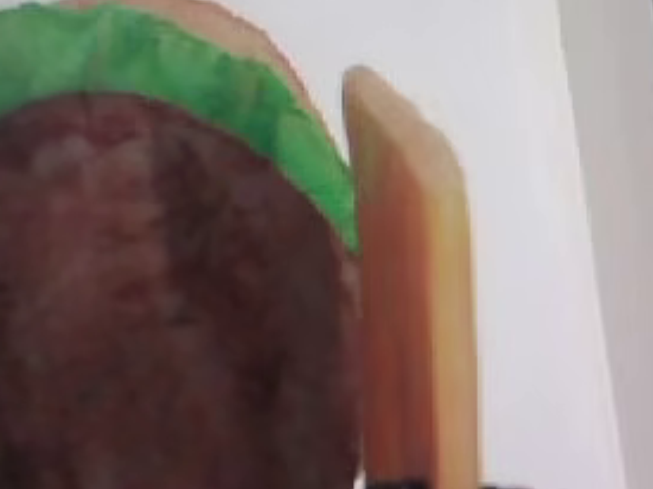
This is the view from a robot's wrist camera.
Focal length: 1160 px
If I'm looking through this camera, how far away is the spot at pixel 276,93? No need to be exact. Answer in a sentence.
The z-distance from the camera to the spot at pixel 276,93 is 22 centimeters.
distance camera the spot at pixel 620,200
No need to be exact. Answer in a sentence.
In this image, the depth of the spot at pixel 620,200 is roughly 28 centimeters.
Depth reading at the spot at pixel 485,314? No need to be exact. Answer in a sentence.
The z-distance from the camera to the spot at pixel 485,314 is 27 centimeters.
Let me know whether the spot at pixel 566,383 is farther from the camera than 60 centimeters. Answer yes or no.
no
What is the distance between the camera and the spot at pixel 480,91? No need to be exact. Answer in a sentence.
In this image, the depth of the spot at pixel 480,91 is roughly 27 centimeters.
